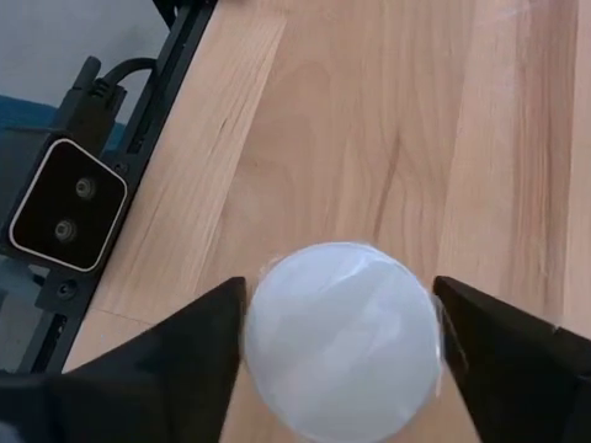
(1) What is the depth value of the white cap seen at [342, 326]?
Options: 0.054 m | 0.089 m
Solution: 0.089 m
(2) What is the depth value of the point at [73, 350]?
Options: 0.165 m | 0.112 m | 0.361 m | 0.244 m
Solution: 0.165 m
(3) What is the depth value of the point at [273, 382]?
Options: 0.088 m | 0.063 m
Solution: 0.088 m
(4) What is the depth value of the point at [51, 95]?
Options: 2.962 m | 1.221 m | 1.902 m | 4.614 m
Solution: 1.221 m
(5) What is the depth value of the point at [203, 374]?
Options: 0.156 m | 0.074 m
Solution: 0.074 m
